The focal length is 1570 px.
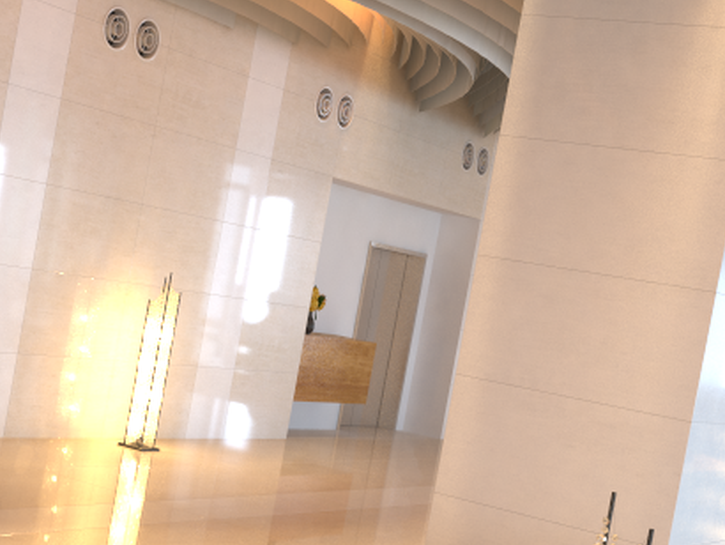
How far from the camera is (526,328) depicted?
8008 mm

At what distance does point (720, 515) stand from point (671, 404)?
0.97 m

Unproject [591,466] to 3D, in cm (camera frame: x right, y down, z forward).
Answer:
(112, 95, 777)

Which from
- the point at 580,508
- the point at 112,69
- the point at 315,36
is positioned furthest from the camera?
the point at 315,36

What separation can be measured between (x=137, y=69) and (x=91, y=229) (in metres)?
1.33

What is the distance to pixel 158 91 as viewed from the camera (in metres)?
12.7

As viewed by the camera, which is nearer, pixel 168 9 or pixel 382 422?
pixel 168 9

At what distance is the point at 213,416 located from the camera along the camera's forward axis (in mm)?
14156

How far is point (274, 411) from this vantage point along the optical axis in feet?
49.5

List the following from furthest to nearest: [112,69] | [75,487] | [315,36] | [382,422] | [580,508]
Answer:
[382,422]
[315,36]
[112,69]
[75,487]
[580,508]

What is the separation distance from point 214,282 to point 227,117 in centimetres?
145

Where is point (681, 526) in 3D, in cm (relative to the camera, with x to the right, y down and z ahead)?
(154, 123, 769)

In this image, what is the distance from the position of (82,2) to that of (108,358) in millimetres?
2883

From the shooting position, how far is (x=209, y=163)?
44.4 ft

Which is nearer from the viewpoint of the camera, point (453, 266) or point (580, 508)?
point (580, 508)

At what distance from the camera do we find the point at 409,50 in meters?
14.9

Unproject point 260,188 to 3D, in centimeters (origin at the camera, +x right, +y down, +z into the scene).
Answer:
(-93, -76, 1428)

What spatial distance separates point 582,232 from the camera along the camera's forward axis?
7.91m

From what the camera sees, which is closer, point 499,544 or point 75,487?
point 499,544

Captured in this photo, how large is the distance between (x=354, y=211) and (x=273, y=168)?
2564mm

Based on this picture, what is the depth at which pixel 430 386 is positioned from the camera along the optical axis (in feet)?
60.7

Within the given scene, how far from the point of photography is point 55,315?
12.0 meters

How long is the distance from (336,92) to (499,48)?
2.93 metres
